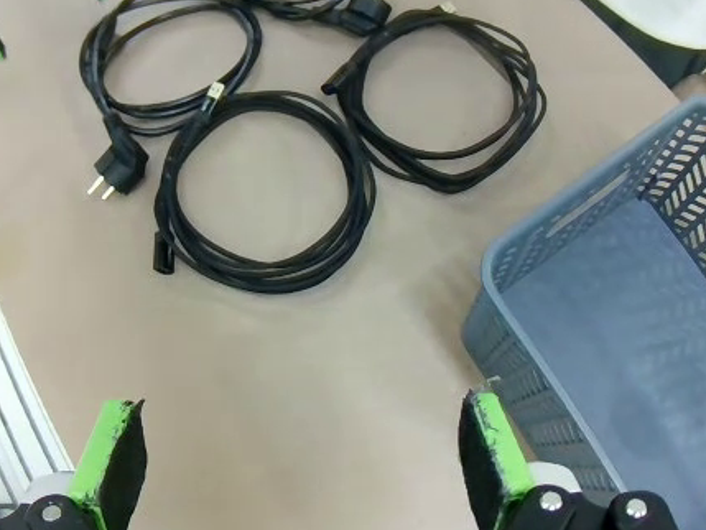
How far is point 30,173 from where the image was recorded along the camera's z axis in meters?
0.46

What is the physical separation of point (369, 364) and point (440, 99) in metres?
0.23

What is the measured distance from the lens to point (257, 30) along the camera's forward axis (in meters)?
0.50

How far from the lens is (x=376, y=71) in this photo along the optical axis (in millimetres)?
493

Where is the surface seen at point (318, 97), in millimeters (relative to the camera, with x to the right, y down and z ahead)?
(-28, -139, 484)

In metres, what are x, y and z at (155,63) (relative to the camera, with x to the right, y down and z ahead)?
(-0.177, -0.183, 0.497)

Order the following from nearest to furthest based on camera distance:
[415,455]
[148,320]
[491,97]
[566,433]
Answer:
[566,433] < [415,455] < [148,320] < [491,97]

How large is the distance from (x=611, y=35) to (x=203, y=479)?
1.728 ft

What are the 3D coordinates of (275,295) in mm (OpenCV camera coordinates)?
(-56, 22, 428)

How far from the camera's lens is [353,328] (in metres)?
0.42

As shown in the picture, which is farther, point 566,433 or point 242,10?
point 242,10

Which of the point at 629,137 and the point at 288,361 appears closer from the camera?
the point at 288,361

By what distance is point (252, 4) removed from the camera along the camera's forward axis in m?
0.51

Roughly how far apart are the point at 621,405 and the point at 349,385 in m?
0.20

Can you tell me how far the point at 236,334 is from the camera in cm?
41.8

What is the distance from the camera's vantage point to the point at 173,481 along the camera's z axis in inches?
15.07

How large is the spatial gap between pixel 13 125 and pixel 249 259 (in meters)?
0.27

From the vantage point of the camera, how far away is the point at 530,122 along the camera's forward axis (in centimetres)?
44.8

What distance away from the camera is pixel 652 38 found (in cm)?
50.3

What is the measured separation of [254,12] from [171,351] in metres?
0.32

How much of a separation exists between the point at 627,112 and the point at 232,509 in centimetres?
45.6

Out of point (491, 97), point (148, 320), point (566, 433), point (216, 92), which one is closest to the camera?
point (566, 433)
